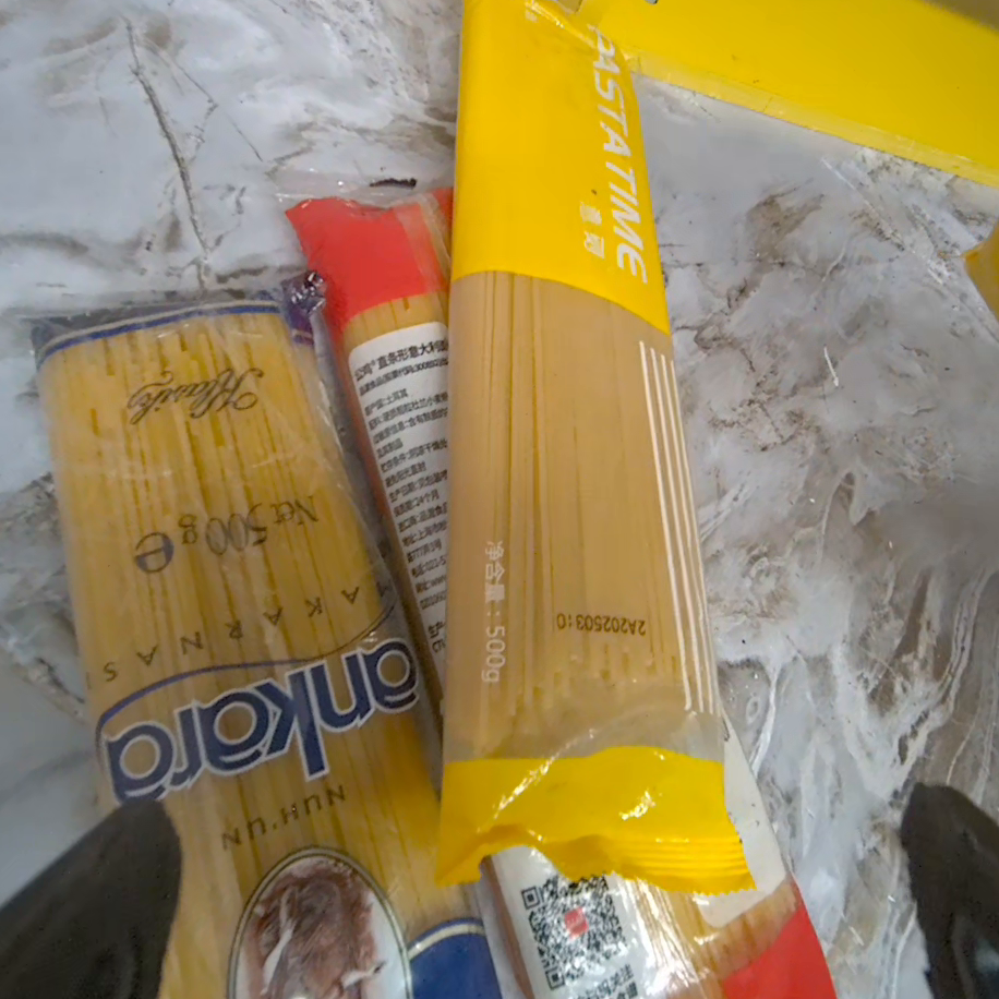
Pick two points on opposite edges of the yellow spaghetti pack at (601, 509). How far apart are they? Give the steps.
Actual size ≈ 28.6 cm
Edges: (594, 875), (612, 45)
Apparent size = √((612 - 594)² + (875 - 45)²) = 830 px
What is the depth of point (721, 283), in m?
0.33
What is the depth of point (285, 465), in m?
0.20
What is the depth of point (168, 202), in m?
0.25
